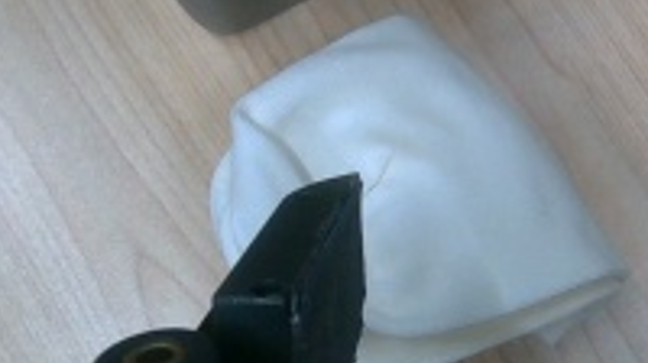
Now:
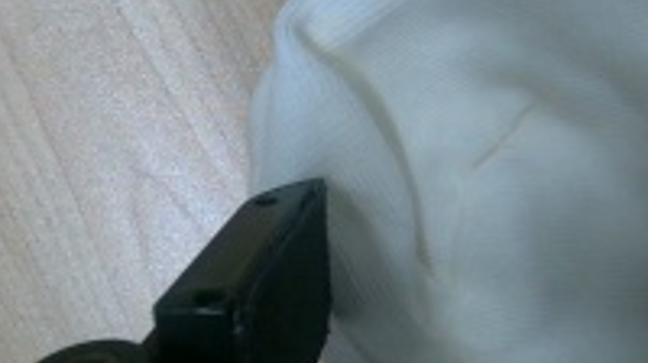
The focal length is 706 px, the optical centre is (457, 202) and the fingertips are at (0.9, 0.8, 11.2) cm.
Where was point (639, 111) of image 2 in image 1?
[468, 147]
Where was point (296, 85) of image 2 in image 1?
[249, 150]
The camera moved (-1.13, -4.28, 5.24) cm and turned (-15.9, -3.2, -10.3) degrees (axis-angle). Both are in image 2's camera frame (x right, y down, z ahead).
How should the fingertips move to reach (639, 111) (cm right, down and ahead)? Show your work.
In image 1: (468, 147)
Lens distortion: small
Corrected for the turn = (468, 147) rotated by (15.9, 3.2, 10.3) degrees = (538, -52)
Parallax in y = -52 - 111 = -163 px
Pixels from centre = -52 - 202 = -254 px
Depth = (focal length · move down - pixels from centre · move ahead) / parallax = (706 · (-4.28) - (-254) · 5.24) / (-163) = (-3021.68 - (-1330.96)) / (-163) = -1690.72 / (-163) = 10.4 cm
Right of the camera = (x - centre x) · depth / focal length = (639 - 457) · 10.4 / 706 = 2.7 cm
Down from the camera = (y - centre y) · depth / focal length = (111 - 202) · 10.4 / 706 = -1.3 cm
Offset = (right, down, depth) - fingertips = (2.7, -1.3, 10.4) - (0.9, 0.8, 11.2) = (1.8, -2.1, -0.8) cm
Between the fingers? no
